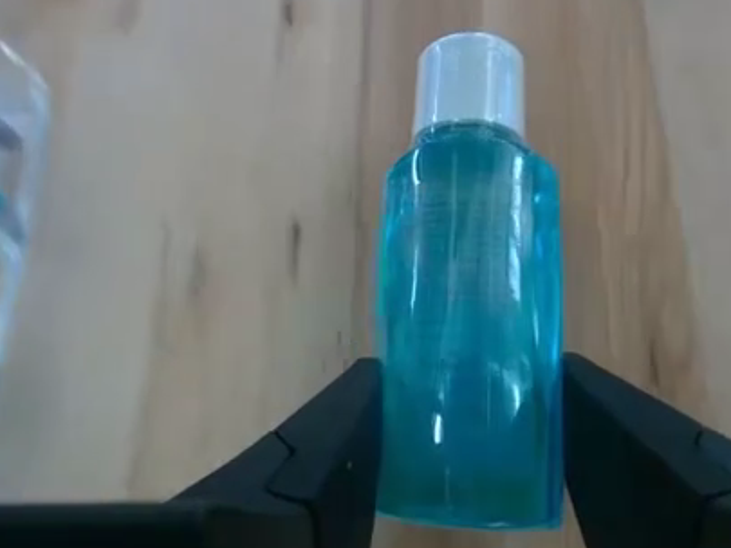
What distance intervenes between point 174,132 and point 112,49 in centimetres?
4.3

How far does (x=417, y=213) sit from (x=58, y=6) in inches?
6.74

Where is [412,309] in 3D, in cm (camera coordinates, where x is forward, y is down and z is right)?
(10.1, 0.6, 0.8)

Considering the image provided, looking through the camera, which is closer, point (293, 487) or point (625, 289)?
point (293, 487)

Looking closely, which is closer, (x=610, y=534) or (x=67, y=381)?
(x=610, y=534)

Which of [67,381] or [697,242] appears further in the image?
[67,381]

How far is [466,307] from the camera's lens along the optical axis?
0.318ft

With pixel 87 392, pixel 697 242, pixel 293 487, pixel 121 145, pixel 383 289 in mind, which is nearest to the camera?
pixel 293 487

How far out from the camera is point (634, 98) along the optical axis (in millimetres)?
144

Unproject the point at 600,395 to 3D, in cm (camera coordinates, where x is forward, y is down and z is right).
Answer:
(8.3, 1.8, 3.5)

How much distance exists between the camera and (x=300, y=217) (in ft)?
0.514

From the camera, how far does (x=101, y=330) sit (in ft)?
0.526

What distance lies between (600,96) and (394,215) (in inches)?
2.93

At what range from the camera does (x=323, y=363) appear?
14.2 centimetres

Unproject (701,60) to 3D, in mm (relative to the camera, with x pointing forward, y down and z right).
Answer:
(143, -55, 87)

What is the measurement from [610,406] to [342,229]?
0.089 m

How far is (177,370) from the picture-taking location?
0.496 ft

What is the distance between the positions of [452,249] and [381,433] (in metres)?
0.033

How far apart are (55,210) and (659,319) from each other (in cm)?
16.7

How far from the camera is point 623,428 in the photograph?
7.3cm

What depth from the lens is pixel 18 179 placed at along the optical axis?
18.0cm

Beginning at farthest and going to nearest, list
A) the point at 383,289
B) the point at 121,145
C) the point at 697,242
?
the point at 121,145 → the point at 697,242 → the point at 383,289

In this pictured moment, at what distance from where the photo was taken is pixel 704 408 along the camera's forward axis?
0.118 m
